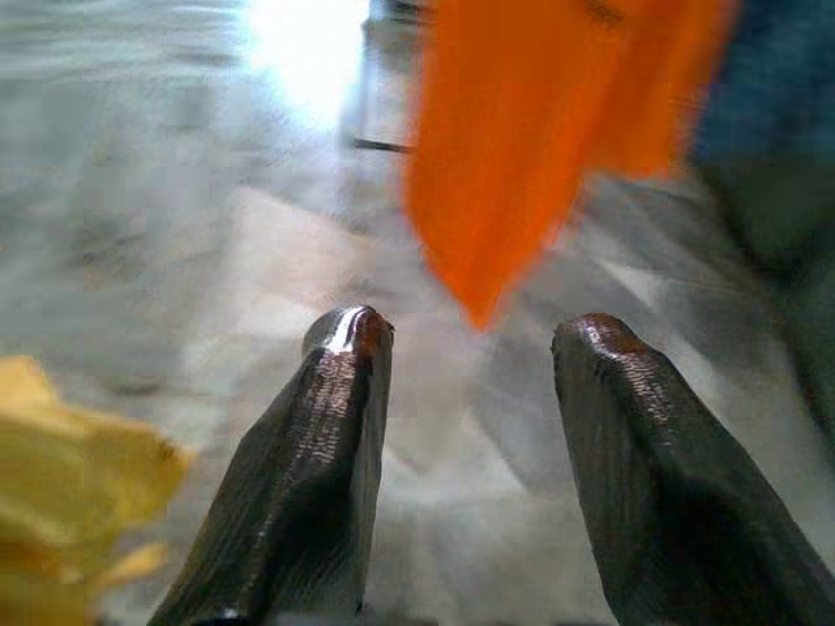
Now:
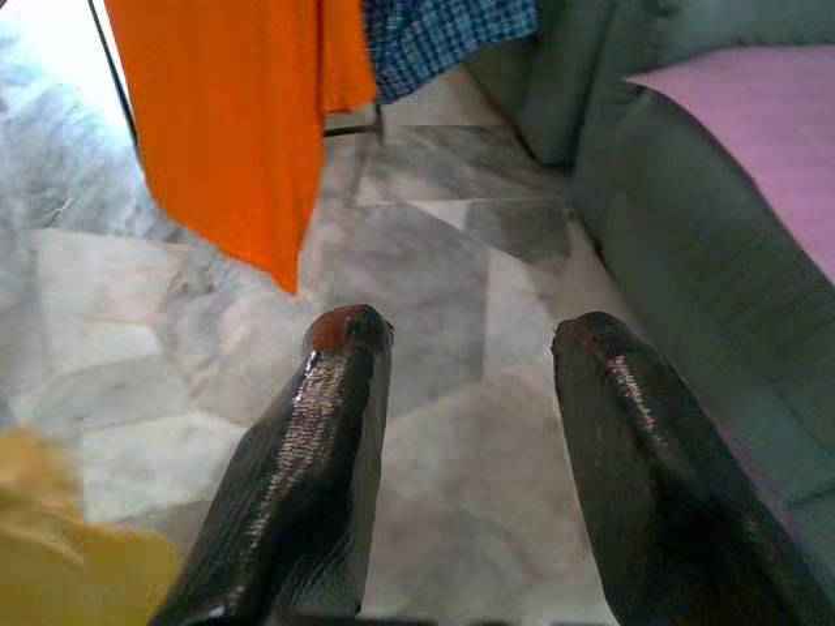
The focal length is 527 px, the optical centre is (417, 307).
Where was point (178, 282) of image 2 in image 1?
[351, 274]
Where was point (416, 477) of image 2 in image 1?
[547, 568]
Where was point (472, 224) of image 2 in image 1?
[662, 305]
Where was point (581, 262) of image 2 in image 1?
[780, 388]
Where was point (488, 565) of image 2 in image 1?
out of view
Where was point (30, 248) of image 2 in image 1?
[233, 202]
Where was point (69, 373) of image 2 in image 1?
[237, 336]
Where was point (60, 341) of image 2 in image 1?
[237, 301]
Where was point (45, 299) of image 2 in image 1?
[232, 255]
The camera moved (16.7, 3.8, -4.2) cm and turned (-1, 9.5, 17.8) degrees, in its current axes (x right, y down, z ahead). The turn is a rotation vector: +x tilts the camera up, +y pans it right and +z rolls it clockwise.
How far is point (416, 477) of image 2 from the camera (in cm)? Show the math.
Match in image 1: (547, 568)
Lens distortion: small
With the camera's turn undone = (547, 568) rotated by (1, -9.5, -17.8) degrees = (526, 511)
Parallax in x = 526 - 416 = 110 px
Pixels from centre = 526 - 417 = 109 px
Depth = (focal length · move right - pixels from centre · move ahead) / parallax = (527 · 16.7 - 109 · (-4.2)) / 110 = (8800.9 - (-457.8)) / 110 = 9258.7 / 110 = 84.2 cm
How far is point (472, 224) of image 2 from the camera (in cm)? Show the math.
Match in image 1: (662, 305)
Lens distortion: small
With the camera's turn undone = (662, 305) rotated by (1, -9.5, -17.8) degrees = (551, 239)
Parallax in x = 551 - 472 = 79 px
Pixels from centre = 551 - 417 = 134 px
Depth = (focal length · move right - pixels from centre · move ahead) / parallax = (527 · 16.7 - 134 · (-4.2)) / 79 = (8800.9 - (-562.8)) / 79 = 9363.7 / 79 = 118.5 cm
